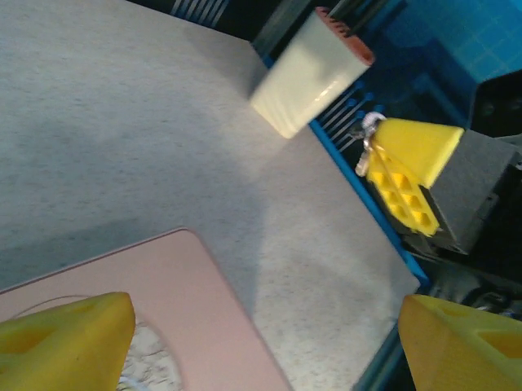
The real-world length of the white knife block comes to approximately 8.3 inches.
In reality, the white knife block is 4.8 inches wide.
